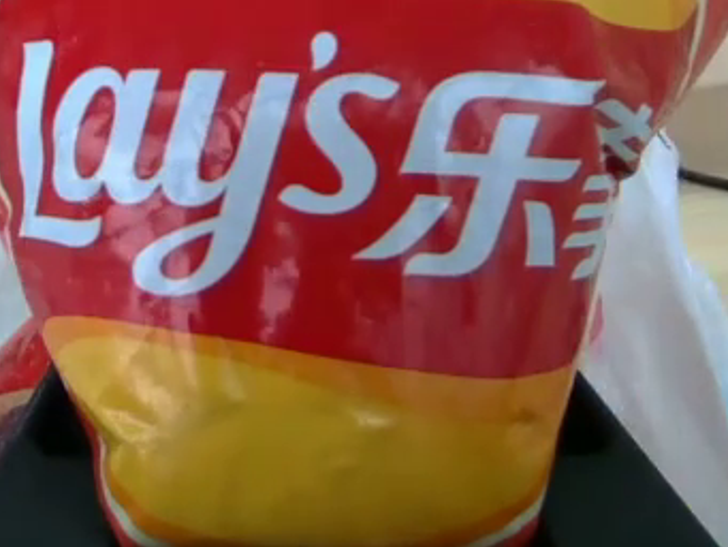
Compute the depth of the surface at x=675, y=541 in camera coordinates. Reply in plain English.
From the lens, the surface at x=675, y=541 is about 7.7 cm away.
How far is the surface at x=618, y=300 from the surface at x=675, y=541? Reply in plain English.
The distance separating the surface at x=618, y=300 and the surface at x=675, y=541 is roughly 10.4 cm.
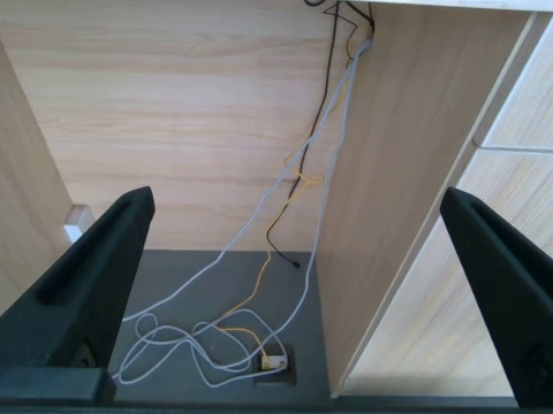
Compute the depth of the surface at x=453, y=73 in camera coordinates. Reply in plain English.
From the lens, the surface at x=453, y=73 is about 44.4 cm away.
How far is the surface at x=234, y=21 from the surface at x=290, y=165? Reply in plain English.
The distance separating the surface at x=234, y=21 and the surface at x=290, y=165 is roughly 36.6 cm.
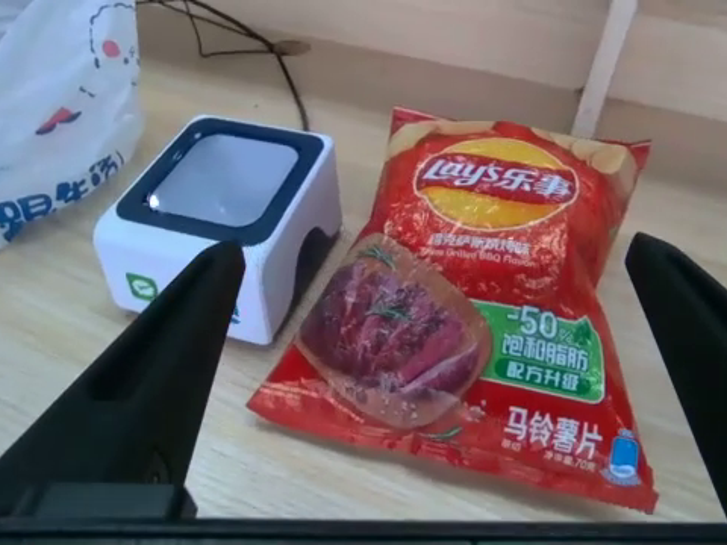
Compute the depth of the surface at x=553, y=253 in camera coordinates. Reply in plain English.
From the lens, the surface at x=553, y=253 is about 22.3 cm away.
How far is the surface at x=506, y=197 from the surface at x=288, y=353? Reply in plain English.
The distance separating the surface at x=506, y=197 and the surface at x=288, y=353 is roughly 12.9 cm.
